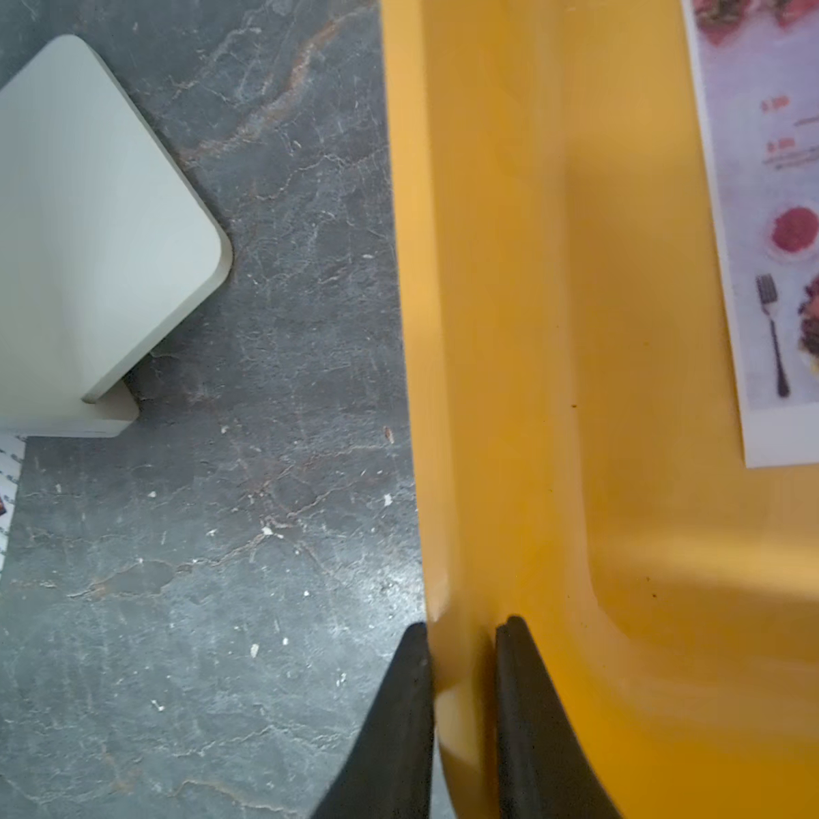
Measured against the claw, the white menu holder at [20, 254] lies left.
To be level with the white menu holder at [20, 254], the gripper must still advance 0.168 meters.
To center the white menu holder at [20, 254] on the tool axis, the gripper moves 0.223 meters to the left and 0.045 meters up.
